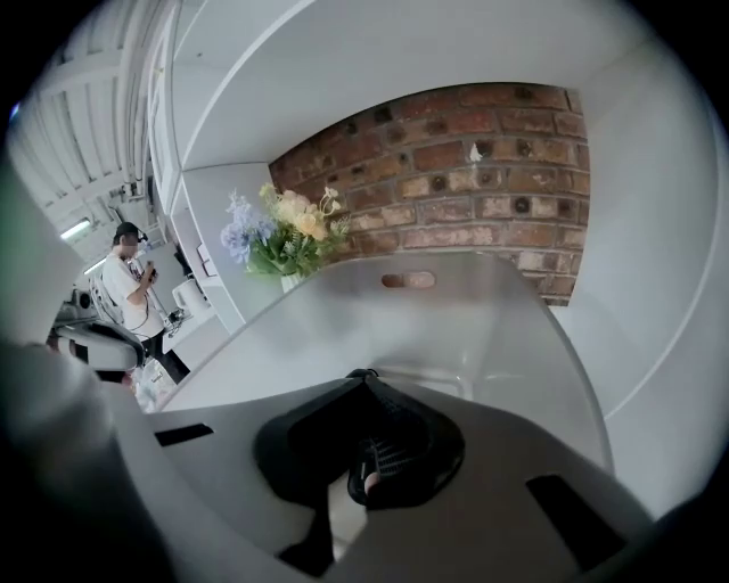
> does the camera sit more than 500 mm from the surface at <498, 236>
No.
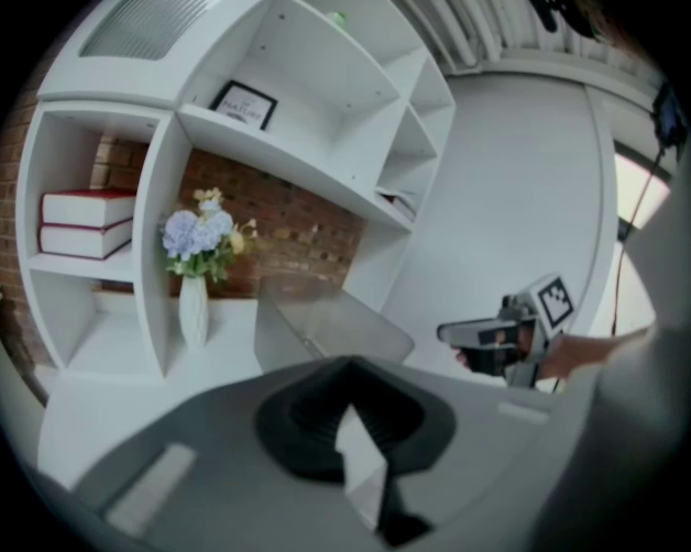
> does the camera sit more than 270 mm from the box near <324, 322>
Yes.
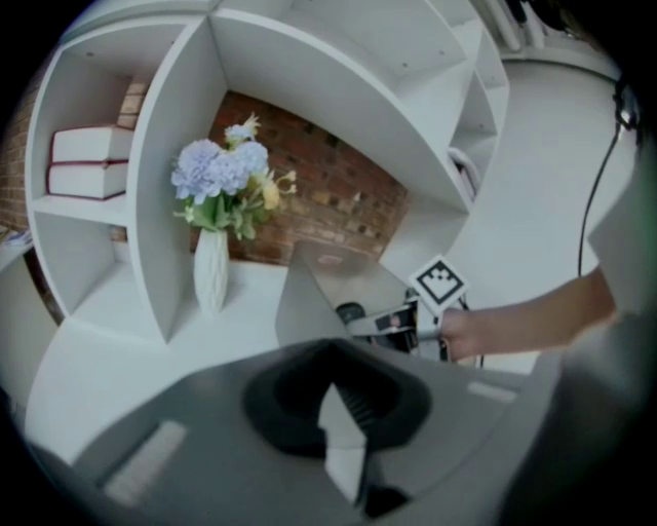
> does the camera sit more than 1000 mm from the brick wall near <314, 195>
No.
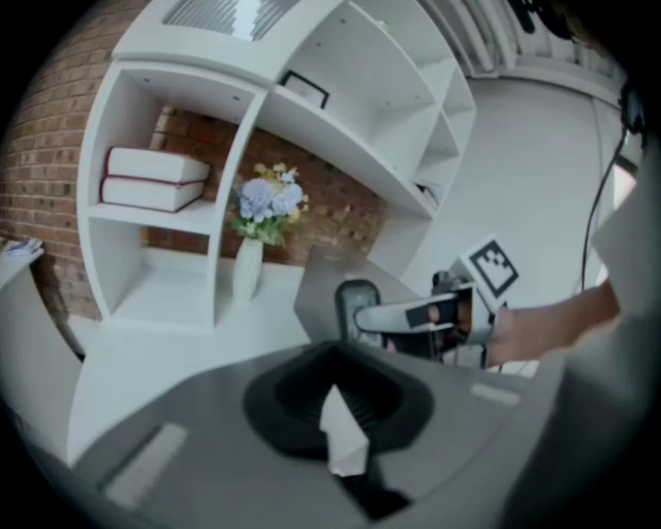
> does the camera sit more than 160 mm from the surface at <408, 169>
Yes.
